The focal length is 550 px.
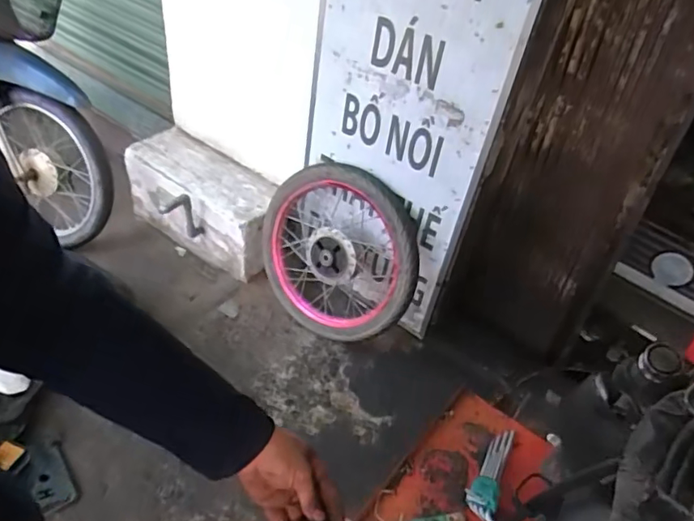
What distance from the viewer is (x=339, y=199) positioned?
1.62 meters

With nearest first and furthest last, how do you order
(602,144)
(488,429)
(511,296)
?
(488,429) → (602,144) → (511,296)

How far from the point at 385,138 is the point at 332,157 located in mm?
187

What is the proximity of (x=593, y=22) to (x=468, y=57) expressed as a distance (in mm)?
295

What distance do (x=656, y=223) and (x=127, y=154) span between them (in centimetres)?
171.6

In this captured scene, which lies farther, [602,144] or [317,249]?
[317,249]

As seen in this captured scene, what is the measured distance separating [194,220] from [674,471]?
5.455ft

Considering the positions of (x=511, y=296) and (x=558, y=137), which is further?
(x=511, y=296)

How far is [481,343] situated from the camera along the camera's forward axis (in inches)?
76.57

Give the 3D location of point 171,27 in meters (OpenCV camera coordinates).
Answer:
(-0.691, -0.917, 2.140)

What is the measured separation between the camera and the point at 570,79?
4.508 ft

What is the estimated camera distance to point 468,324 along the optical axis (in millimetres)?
1866

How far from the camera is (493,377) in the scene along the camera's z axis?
1675 mm

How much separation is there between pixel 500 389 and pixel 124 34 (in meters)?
1.87

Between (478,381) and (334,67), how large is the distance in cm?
101.1

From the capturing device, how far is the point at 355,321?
1.70 m

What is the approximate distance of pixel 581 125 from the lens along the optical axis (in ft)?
4.52

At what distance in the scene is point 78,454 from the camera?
1.36 m

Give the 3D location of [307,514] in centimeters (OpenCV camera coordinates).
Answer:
(-4.1, 26.3, 57.3)

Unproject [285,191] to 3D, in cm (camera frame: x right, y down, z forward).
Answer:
(-18.1, -20.3, 161.3)

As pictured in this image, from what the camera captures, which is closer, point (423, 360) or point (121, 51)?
point (423, 360)

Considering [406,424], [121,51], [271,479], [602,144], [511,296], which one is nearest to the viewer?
[271,479]

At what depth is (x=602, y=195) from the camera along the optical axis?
145.6 cm
